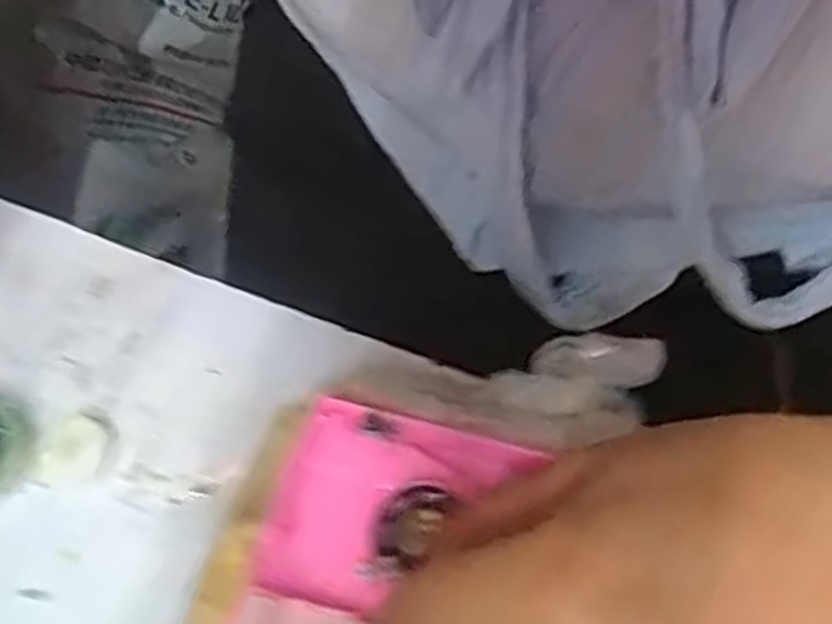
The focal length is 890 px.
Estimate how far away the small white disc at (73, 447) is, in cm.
28.1
